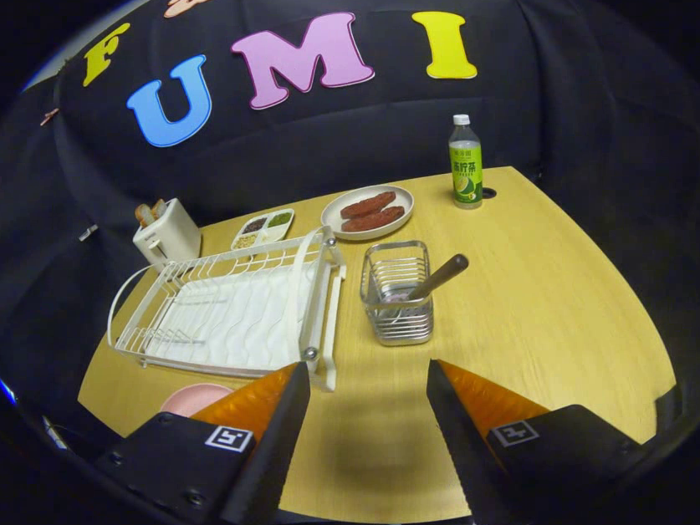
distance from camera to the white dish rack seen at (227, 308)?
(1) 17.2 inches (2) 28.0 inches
(1)

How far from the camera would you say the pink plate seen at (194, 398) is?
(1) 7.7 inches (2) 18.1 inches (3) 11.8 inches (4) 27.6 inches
(3)

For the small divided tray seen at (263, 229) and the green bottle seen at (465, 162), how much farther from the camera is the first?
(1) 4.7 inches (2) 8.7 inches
(2)

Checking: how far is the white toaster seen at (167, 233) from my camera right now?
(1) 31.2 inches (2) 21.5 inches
(2)

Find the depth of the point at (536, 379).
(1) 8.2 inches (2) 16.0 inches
(1)

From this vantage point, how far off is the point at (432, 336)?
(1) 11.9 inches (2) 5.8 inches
(1)

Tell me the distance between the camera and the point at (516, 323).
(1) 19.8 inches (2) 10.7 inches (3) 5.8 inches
(2)

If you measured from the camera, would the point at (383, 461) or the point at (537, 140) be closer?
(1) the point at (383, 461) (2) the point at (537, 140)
(1)

